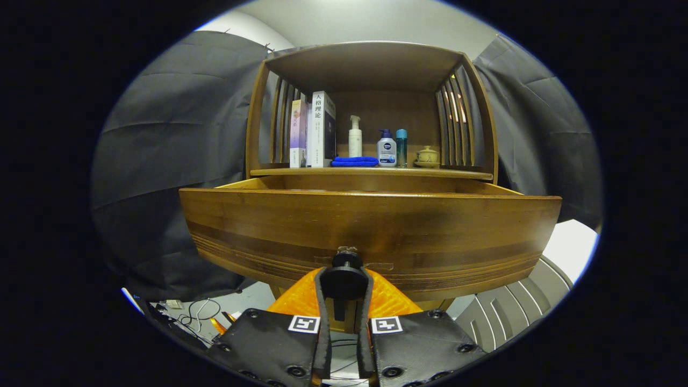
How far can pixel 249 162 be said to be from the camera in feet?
1.192

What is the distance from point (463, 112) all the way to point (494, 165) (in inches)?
9.26

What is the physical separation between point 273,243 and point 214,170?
0.859 metres

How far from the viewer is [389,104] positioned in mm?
584

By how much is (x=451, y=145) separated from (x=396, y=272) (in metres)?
0.510

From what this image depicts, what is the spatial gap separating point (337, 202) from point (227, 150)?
3.097 ft

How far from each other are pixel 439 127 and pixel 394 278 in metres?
0.645

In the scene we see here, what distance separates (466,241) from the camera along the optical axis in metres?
0.147

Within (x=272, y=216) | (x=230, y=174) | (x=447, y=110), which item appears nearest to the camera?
(x=272, y=216)

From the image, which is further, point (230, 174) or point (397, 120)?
point (230, 174)

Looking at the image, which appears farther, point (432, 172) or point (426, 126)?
point (426, 126)

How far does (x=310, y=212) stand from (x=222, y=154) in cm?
91.7

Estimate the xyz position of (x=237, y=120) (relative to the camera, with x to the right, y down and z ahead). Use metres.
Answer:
(-0.655, -0.546, 0.780)

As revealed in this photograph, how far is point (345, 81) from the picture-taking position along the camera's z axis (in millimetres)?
503

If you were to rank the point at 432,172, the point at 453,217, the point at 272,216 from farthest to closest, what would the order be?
1. the point at 432,172
2. the point at 272,216
3. the point at 453,217

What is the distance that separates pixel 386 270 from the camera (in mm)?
166

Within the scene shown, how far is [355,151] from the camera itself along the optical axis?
54.8cm

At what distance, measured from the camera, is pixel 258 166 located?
1.296 ft

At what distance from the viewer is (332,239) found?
0.165 meters

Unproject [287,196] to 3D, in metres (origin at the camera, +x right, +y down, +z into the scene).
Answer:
(-0.057, -0.004, 0.157)

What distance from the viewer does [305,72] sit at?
41.6 cm

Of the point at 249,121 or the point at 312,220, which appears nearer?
the point at 312,220

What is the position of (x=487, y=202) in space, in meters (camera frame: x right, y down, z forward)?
(0.136, 0.002, 0.134)
